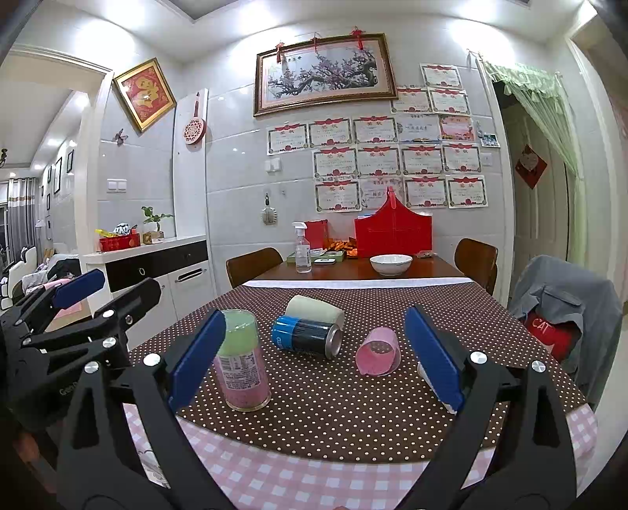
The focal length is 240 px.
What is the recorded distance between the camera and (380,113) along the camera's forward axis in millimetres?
1320

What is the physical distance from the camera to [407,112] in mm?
1277

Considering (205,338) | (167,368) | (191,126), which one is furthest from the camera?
(191,126)

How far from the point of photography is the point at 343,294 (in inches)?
28.07

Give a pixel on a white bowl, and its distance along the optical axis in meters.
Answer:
(391,264), 0.844 meters

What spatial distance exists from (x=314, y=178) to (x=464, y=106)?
1133 mm

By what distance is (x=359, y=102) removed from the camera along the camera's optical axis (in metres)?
1.340

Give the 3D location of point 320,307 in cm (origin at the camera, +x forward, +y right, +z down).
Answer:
(46.2, 1.1, 12.4)

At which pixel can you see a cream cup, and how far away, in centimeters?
(314,311), 45.5 centimeters

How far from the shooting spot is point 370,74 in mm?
1279

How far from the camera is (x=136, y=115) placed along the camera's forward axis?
48.96 inches

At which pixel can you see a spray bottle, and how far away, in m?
(302, 248), 1.041 m

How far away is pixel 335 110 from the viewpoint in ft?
4.536

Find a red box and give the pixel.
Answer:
(393, 234)

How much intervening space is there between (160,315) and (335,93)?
176.1cm

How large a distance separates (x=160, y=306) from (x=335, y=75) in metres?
1.836

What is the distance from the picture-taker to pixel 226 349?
24.9 cm

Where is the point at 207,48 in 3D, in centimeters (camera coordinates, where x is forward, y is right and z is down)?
(151.9, -99.6, -179.0)

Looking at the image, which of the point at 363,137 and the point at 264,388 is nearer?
the point at 264,388

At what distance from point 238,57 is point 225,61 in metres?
0.131

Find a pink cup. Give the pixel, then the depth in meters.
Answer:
(376, 352), 0.332 meters

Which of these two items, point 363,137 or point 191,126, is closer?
point 363,137
